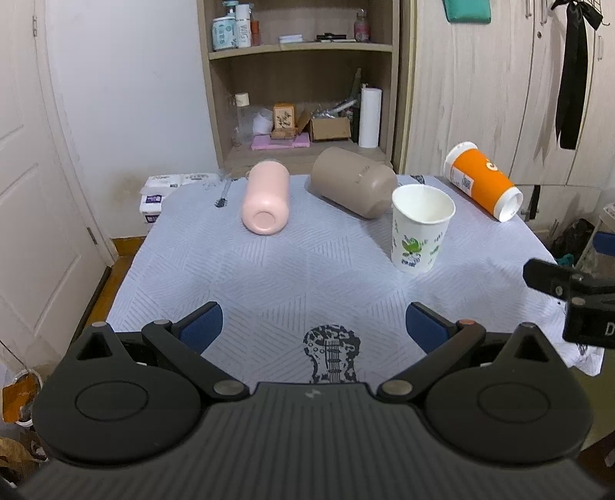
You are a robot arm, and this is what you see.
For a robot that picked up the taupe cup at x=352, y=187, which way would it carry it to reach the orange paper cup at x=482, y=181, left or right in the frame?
right

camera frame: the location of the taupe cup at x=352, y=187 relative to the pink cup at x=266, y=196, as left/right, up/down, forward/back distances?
11 centimetres to the right, then 2 centimetres up, then 2 centimetres forward

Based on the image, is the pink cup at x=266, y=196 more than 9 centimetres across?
no

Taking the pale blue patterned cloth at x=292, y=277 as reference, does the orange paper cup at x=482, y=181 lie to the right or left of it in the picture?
right

